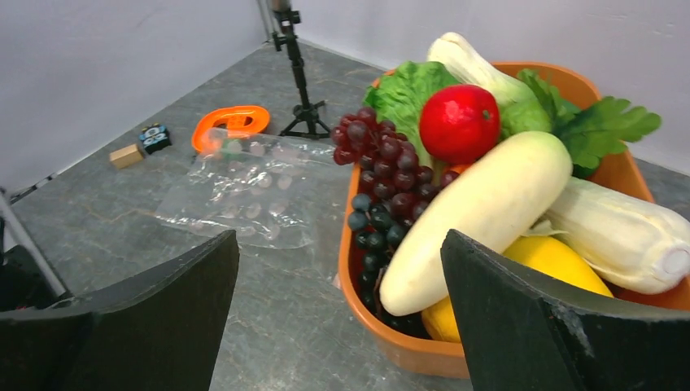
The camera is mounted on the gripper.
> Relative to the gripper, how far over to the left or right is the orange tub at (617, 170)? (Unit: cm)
right: 27.5
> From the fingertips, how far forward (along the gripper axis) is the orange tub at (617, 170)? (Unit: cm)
15.8
